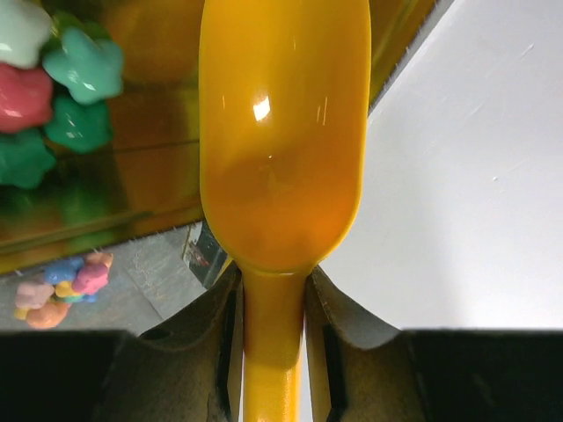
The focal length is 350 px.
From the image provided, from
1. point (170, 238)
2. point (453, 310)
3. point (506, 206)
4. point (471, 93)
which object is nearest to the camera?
point (170, 238)

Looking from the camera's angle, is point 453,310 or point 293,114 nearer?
point 293,114

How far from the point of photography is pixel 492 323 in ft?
1.896

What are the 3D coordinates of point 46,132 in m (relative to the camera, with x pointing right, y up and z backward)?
(-0.085, 0.029, -0.124)

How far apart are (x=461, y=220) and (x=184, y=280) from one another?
0.441 metres

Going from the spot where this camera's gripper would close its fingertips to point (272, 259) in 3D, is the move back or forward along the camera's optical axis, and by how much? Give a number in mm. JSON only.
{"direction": "back", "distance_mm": 31}

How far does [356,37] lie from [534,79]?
42.0cm

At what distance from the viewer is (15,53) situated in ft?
0.324

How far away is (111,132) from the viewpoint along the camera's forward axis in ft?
0.453

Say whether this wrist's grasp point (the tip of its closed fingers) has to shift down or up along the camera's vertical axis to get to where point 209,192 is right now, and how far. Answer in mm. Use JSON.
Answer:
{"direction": "up", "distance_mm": 28}

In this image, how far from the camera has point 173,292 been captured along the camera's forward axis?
0.528 metres

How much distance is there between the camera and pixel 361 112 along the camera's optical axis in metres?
0.115

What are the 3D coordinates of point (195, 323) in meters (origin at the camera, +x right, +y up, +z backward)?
(-0.019, -0.025, -0.076)

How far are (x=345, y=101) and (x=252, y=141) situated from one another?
0.033 meters

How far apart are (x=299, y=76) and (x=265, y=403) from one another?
117 mm

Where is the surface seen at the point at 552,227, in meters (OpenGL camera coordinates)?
(0.369, -0.021, -0.461)

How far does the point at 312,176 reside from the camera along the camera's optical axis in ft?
0.381

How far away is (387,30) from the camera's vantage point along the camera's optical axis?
148mm

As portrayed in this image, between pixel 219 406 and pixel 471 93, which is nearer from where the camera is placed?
pixel 219 406

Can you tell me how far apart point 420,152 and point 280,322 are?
0.481 metres

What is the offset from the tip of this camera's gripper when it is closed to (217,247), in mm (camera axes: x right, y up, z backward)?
(-61, -15, -198)

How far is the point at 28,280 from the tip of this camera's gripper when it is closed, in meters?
0.175

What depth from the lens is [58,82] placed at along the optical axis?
0.116 meters

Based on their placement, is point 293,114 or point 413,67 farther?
point 413,67

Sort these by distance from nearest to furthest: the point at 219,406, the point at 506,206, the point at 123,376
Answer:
the point at 123,376 < the point at 219,406 < the point at 506,206

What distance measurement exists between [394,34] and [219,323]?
0.139 m

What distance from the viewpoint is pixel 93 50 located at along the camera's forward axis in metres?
0.113
